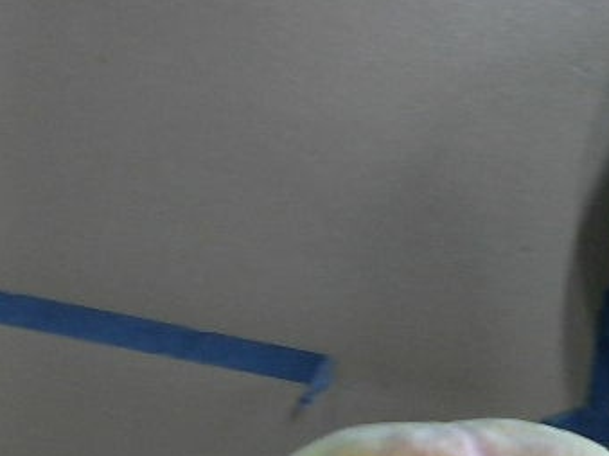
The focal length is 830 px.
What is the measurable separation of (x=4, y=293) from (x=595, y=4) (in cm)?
22.1

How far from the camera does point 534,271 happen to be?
0.273 m

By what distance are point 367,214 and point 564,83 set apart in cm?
8.4

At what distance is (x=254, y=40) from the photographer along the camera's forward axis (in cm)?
28.0

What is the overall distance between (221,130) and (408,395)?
105mm

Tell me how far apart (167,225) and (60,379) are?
0.186 feet

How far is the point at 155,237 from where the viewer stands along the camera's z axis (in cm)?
27.0

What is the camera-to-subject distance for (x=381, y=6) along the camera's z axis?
28.3 centimetres

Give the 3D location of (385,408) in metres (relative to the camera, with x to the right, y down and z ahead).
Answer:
(0.026, 0.057, 0.265)

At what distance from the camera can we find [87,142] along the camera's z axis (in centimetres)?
27.3

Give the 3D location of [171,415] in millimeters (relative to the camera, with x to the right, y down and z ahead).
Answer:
(-41, 58, 264)

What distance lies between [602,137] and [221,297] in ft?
0.460

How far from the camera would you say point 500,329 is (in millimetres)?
270

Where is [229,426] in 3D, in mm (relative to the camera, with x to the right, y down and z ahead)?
(-23, 61, 264)

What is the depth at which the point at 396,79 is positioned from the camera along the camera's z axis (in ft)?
0.918

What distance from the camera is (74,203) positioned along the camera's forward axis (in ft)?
0.888

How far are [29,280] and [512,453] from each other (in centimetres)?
17.7

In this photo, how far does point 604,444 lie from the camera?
267 mm
